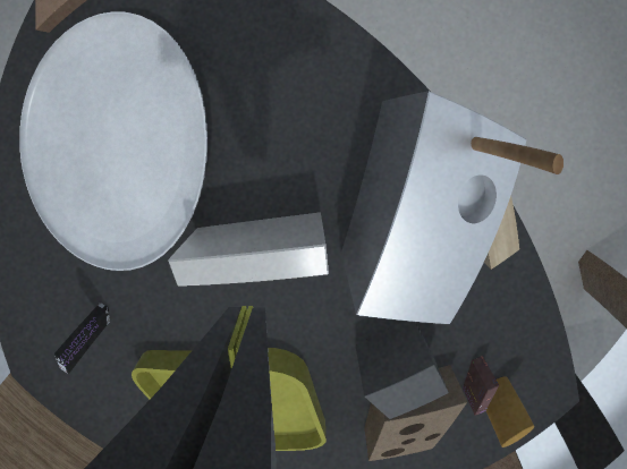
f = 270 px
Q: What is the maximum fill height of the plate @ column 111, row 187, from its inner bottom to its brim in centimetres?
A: 1.1
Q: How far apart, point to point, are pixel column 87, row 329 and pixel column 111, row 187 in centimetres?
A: 12.5
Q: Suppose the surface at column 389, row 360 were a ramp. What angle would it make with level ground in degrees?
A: 90
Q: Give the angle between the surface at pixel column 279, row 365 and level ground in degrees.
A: 90
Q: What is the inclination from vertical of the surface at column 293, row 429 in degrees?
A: 87
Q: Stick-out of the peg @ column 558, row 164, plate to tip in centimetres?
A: 4.2
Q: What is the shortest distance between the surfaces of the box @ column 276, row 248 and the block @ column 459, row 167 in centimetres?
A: 1.4
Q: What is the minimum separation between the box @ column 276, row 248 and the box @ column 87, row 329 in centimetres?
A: 13.0
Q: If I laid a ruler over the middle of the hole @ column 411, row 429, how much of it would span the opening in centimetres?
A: 2.5
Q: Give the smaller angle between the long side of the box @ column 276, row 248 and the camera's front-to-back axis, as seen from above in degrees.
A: 87
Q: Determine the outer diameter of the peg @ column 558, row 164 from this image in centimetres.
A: 0.5
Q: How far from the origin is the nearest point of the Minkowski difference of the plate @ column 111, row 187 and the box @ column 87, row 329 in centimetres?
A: 5.5
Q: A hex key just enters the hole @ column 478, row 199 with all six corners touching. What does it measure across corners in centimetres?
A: 2.0
